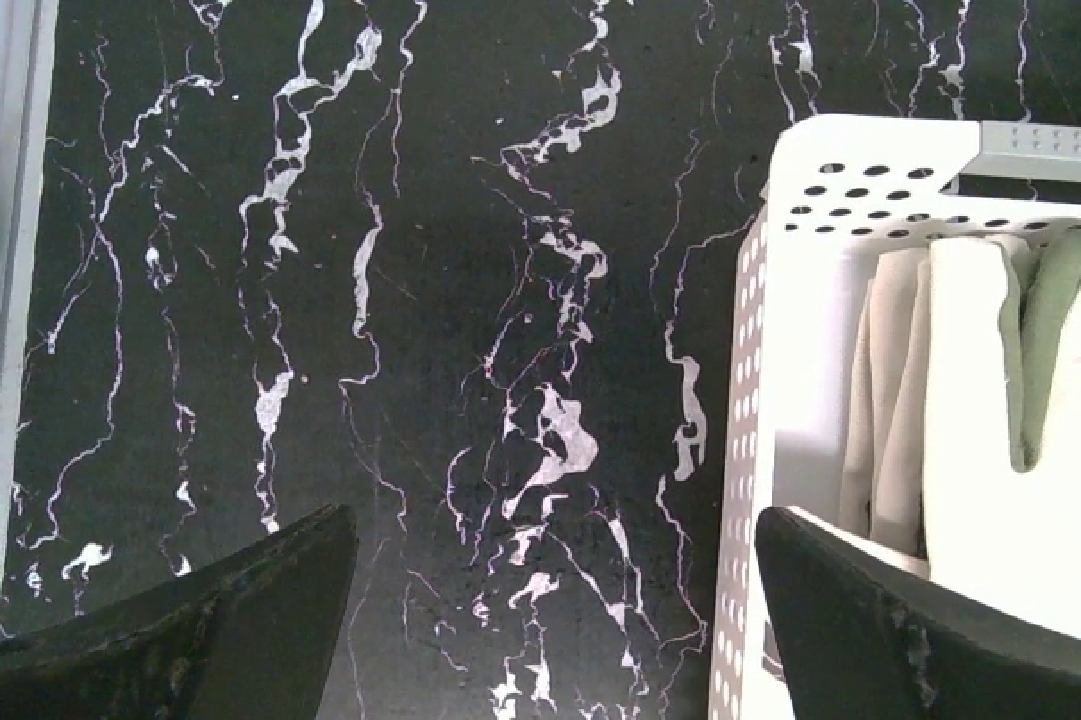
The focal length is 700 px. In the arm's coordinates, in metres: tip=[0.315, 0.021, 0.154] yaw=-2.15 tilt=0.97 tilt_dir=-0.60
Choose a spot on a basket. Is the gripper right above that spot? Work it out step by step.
Basket: pixel (860, 186)
Going straight down, the gripper lands at: (551, 514)
Gap right in the picture ~ 0.107 m
Gap up in the picture ~ 0.114 m
Picture right, in the arm's axes = (cos(yaw), sin(yaw)) = (cos(-2.15), sin(-2.15)) = (-0.547, -0.837)
Picture up, in the arm's axes = (-sin(yaw), cos(yaw)) = (0.837, -0.547)
Move = gap right * picture right + gap up * picture up = 0.107 * (-0.547, -0.837) + 0.114 * (0.837, -0.547) = (0.037, -0.152) m
Target = tip + move = (0.315, 0.021) + (0.037, -0.152) = (0.352, -0.131) m
Length of the move = sqrt(0.037**2 + (-0.152)**2) = 0.156 m
Lined up (within 0.02 m)? 0.156 >= 0.02, so no
